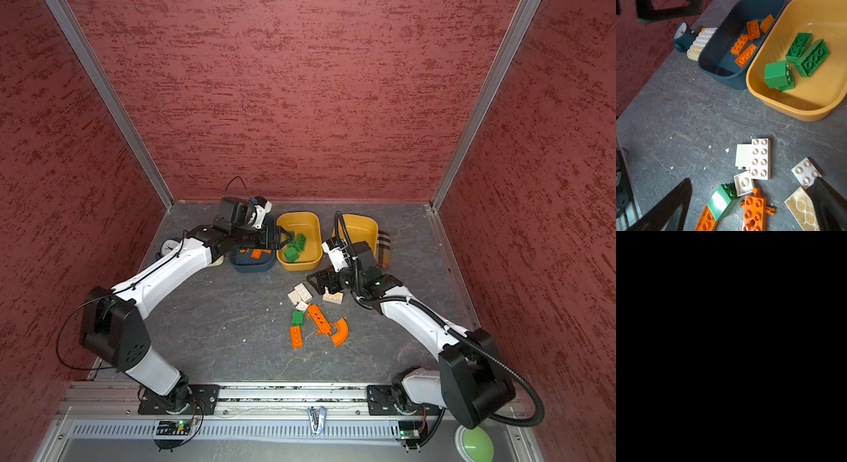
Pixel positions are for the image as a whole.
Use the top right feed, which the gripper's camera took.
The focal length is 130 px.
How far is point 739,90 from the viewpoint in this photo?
0.329 m

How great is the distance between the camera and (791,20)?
0.275 m

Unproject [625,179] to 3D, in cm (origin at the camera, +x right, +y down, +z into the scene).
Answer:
(-29.1, 16.7, 41.4)

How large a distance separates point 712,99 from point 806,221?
1.000 feet

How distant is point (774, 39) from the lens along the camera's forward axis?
264 mm

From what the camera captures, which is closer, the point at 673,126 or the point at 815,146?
the point at 815,146

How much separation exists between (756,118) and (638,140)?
407 mm

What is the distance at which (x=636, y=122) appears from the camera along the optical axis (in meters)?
0.521

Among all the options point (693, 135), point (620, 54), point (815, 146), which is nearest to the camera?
point (815, 146)

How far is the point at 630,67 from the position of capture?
0.594 m

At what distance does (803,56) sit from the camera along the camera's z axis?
23.5 cm

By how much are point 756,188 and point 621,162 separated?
0.449m

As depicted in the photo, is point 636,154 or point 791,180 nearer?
point 791,180

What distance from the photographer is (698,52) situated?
44.8 centimetres

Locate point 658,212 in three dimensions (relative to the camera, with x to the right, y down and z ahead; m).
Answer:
(-0.034, 0.044, 0.070)

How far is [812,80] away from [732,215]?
0.279 meters

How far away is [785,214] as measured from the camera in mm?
191
